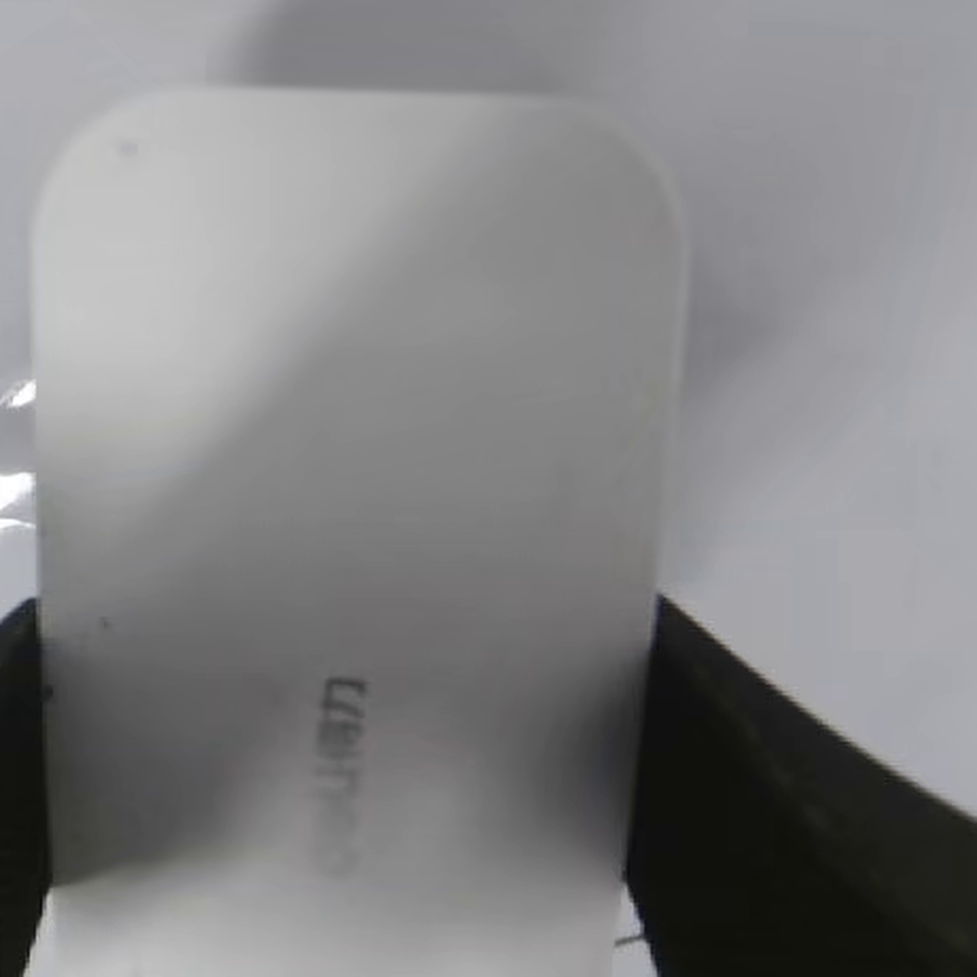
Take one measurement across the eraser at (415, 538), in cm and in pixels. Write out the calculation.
Actual size ≈ 6.1 cm
Endpoints: (39, 538), (655, 538)
Size in pixels = 655 - 39 = 616 px
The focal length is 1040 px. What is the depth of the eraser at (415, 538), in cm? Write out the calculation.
Distance from the camera = focal length · actual size / size in pixels = 1040 · 6.1 / 616 = 10.3 cm
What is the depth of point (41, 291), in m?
0.100
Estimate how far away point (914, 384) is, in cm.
19.9
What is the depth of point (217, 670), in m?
0.105
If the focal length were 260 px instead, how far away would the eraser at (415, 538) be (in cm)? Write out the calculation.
Distance from the camera = focal length · actual size / size in pixels = 260 · 6.1 / 616 = 2.6 cm
